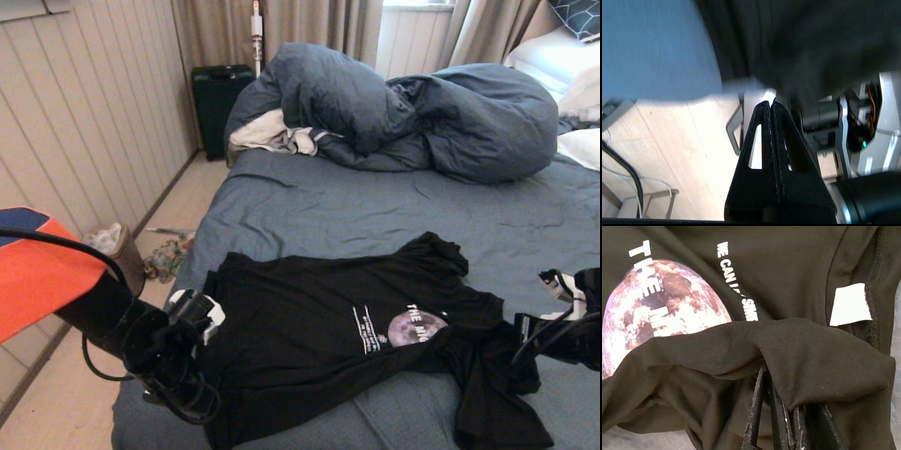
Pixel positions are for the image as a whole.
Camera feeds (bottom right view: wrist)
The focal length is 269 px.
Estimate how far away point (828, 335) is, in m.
0.125
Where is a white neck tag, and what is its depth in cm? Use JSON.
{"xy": [849, 303], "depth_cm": 17.4}
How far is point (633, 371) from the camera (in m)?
0.176
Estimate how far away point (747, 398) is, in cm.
16.6
